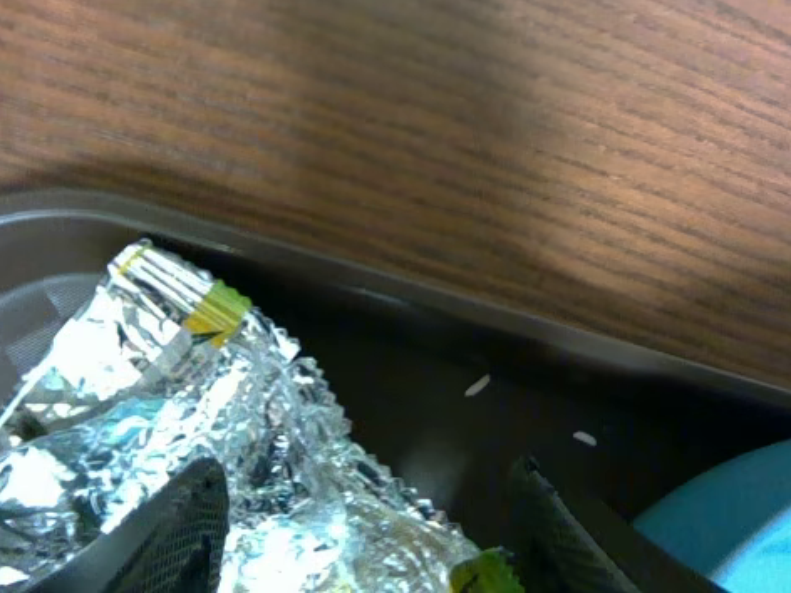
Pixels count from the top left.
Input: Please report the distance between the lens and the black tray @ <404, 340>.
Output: 125 mm
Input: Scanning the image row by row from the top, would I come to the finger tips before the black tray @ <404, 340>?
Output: no
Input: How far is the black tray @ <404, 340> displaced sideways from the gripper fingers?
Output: right by 9 mm
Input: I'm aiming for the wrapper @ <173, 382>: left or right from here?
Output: left
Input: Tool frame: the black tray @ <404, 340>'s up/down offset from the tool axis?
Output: up by 7 mm
